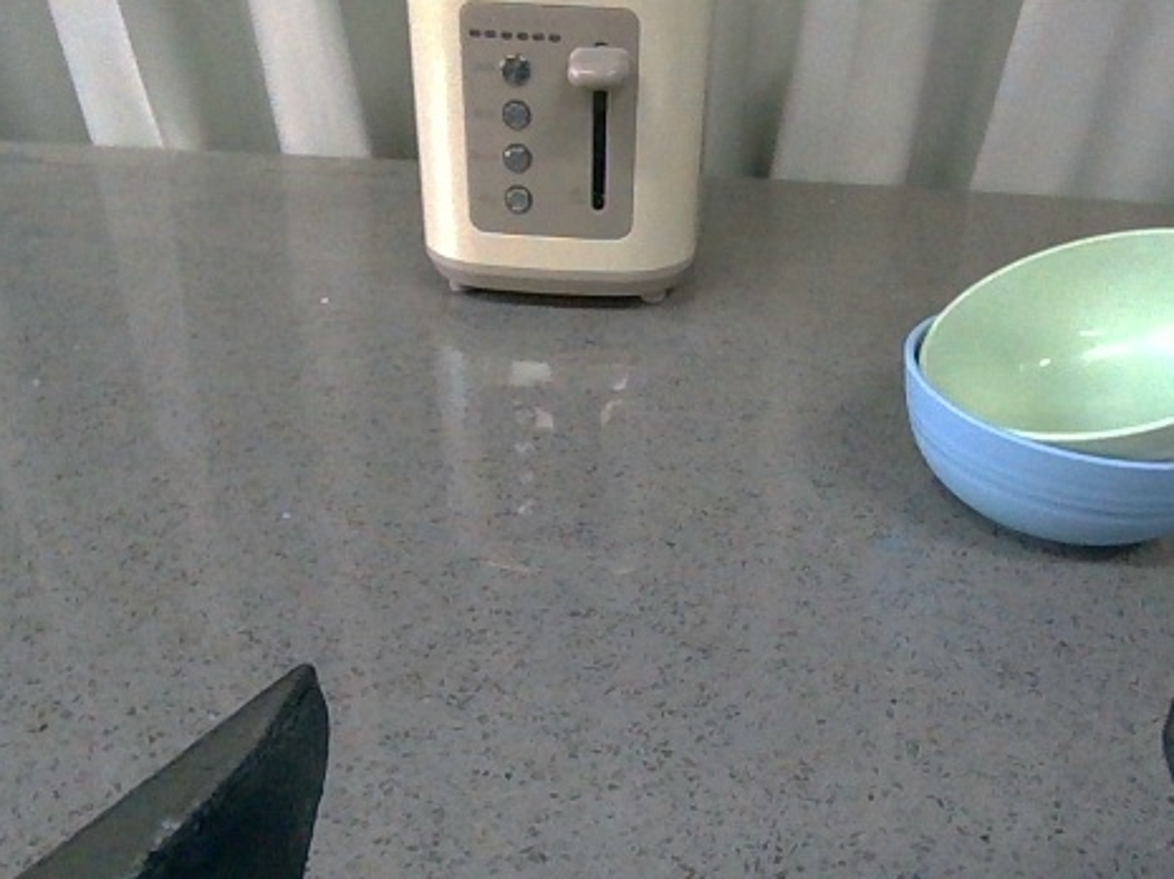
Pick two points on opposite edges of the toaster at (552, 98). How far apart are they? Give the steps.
True span: about 14.3 cm
Edge pixels: (415, 91), (702, 106)
Span in pixels = sqrt((702 - 415)^2 + (106 - 91)^2) = 287 px
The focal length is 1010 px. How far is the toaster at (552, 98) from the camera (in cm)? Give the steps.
Depth = focal length * true span / span in pixels = 1010 * 14.3 / 287 = 50.3 cm
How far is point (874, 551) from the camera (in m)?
0.376
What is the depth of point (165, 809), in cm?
7.6
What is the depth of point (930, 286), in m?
0.612
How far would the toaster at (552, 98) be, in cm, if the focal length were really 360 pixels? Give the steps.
Depth = focal length * true span / span in pixels = 360 * 14.3 / 287 = 17.9 cm
